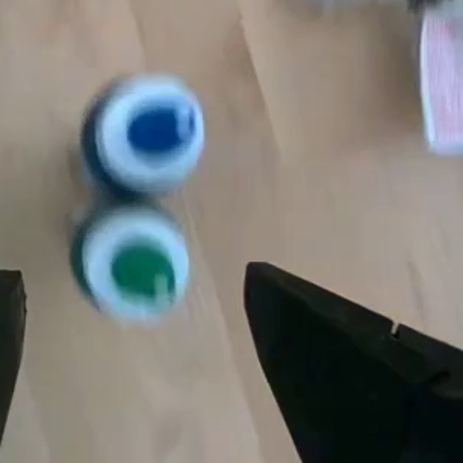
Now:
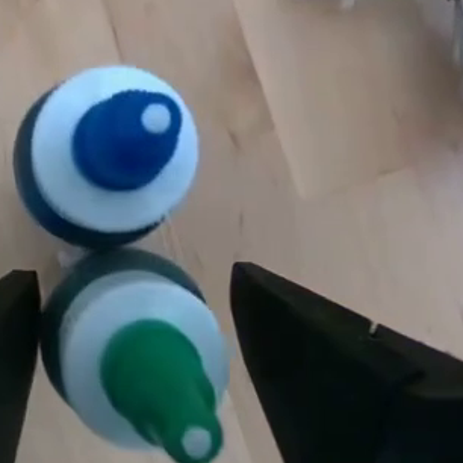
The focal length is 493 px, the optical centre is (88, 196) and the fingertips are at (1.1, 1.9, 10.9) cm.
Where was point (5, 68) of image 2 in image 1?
[53, 58]
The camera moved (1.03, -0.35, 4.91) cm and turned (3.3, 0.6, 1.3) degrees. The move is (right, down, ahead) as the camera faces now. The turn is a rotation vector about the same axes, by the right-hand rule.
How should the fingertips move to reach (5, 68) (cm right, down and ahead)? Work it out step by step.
In image 1: (53, 58)
Lens distortion: small
Without the rotation = (53, 58) rotated by (-3.3, -0.6, -1.3) degrees = (46, 89)
Disparity in x = 46 − 5 = 41 px
Pixels from centre = 46 − 88 = -42 px
Depth = (focal length × move right − pixels from centre × move ahead) ÷ disparity = (493 × 1.03 − (-42) × 4.91) ÷ 41 = (507.79 − (-206.22)) ÷ 41 = 714.01 ÷ 41 = 17.4 cm
Right of the camera = (x − centre x) × depth ÷ focal length = (5 − 88) × 17.4 ÷ 493 = -2.9 cm
Down from the camera = (y − centre y) × depth ÷ focal length = (68 − 196) × 17.4 ÷ 493 = -4.5 cm
From the fingertips = (right, down, depth) − fingertips = (-2.9, -4.5, 17.4) − (1.1, 1.9, 10.9) = (-4.0, -6.4, 6.5) cm
Between the fingers? no
